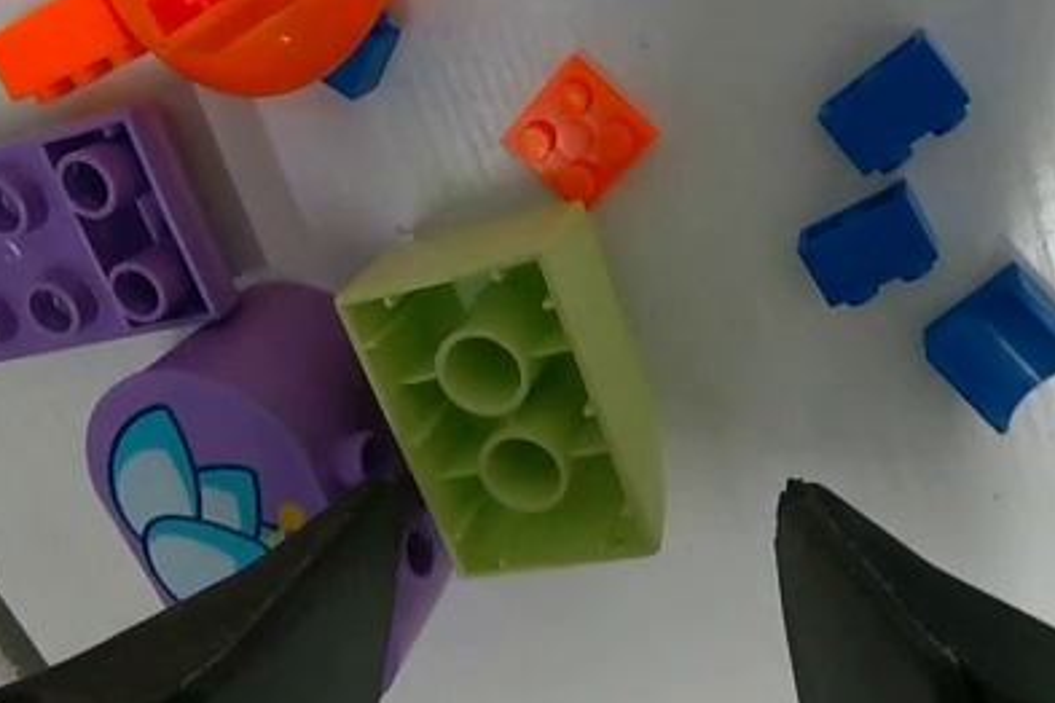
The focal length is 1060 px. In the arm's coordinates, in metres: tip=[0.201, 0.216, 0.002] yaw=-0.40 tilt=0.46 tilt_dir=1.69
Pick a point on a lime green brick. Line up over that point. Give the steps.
Lime green brick: pixel (487, 328)
Where the gripper would land: (585, 506)
Offset right in the image ≈ -0.013 m
Offset up in the image ≈ 0.027 m
Image right, in the arm's axes = (cos(yaw), sin(yaw)) = (cos(-0.40), sin(-0.40)) = (0.921, -0.389)
Image up, in the arm's axes = (-sin(yaw), cos(yaw)) = (0.389, 0.921)
Move = offset right · image right + offset up · image up = -0.013 · (0.921, -0.389) + 0.027 · (0.389, 0.921) = (-0.001, 0.030) m
Goal = tip + move = (0.201, 0.216) + (-0.001, 0.030) = (0.200, 0.246) m
Distance to move = √((-0.001)² + 0.030²) = 0.030 m
Lined up to begin with (within 0.02 m)? 0.030 ≥ 0.02, so no
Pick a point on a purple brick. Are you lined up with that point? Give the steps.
Purple brick: pixel (63, 240)
Where the gripper would land: (585, 506)
Offset right in the image ≈ -0.078 m
Offset up in the image ≈ 0.032 m
Image right, in the arm's axes = (cos(yaw), sin(yaw)) = (cos(-0.40), sin(-0.40)) = (0.921, -0.389)
Image up, in the arm's axes = (-sin(yaw), cos(yaw)) = (0.389, 0.921)
Move = offset right · image right + offset up · image up = -0.078 · (0.921, -0.389) + 0.032 · (0.389, 0.921) = (-0.059, 0.060) m
Goal = tip + move = (0.201, 0.216) + (-0.059, 0.060) = (0.142, 0.276) m
Distance to move = √((-0.059)² + 0.060²) = 0.084 m
Lined up (within 0.02 m)? 0.084 ≥ 0.02, so no
